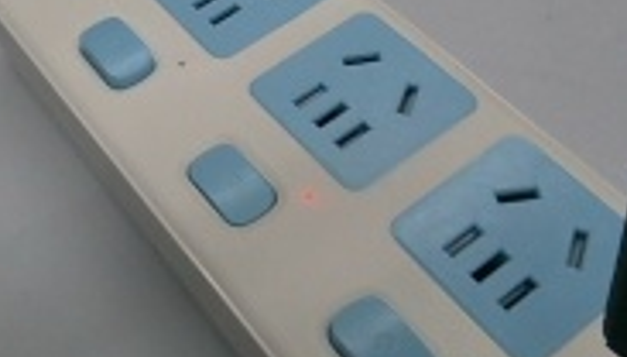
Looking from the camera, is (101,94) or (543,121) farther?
(543,121)

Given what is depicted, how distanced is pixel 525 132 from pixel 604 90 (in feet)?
0.174

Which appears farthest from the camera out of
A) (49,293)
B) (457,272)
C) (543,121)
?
(543,121)

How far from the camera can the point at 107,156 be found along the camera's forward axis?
0.481 ft

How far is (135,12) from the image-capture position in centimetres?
16.4

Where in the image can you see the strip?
[306,187]

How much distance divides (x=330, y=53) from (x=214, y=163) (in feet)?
0.116

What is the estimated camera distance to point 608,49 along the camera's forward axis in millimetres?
199

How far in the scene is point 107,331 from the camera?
0.155 m

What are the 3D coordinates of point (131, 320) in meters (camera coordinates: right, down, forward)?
(-0.039, 0.031, 0.157)

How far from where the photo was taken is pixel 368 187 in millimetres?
142

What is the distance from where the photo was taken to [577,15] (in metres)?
0.204

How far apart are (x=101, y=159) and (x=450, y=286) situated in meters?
0.075

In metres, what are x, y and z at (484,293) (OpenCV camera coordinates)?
(0.028, 0.020, 0.132)

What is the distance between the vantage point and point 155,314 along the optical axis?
158 millimetres

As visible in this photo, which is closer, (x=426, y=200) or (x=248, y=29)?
(x=426, y=200)

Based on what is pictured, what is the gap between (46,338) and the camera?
0.504ft

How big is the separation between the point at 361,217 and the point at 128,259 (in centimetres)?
5.7
